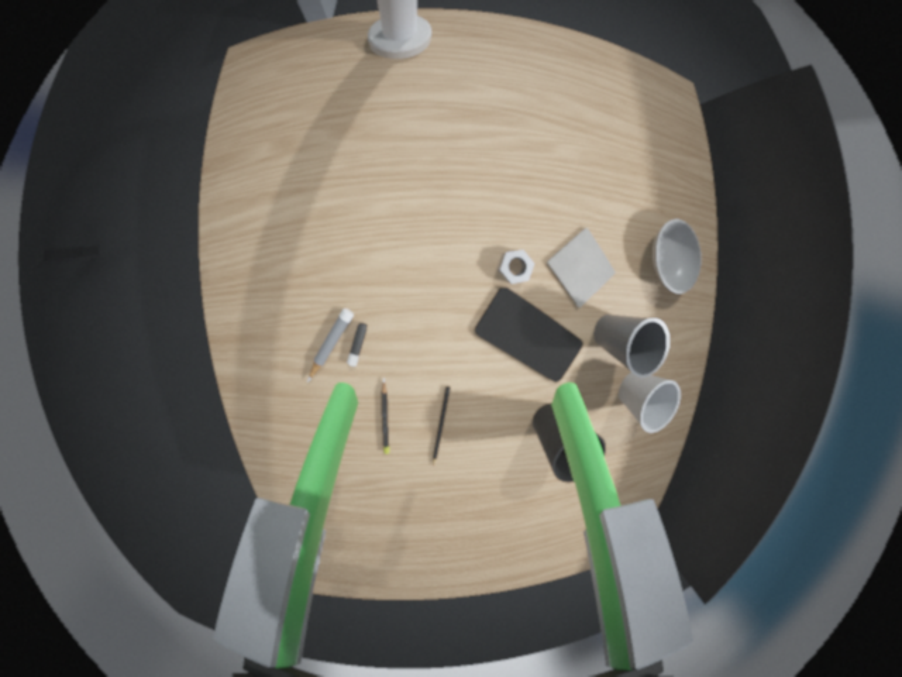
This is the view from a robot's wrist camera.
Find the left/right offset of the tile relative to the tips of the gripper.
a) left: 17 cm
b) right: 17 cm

b) right: 17 cm

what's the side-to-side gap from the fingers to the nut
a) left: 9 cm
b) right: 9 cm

b) right: 9 cm

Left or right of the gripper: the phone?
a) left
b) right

b) right

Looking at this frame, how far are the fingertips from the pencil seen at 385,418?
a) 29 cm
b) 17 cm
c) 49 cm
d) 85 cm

a) 29 cm

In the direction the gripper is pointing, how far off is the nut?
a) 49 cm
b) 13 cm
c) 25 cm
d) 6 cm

c) 25 cm

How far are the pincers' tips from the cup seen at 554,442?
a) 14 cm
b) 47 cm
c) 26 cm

c) 26 cm

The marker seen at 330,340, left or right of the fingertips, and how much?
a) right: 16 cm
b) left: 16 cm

b) left: 16 cm

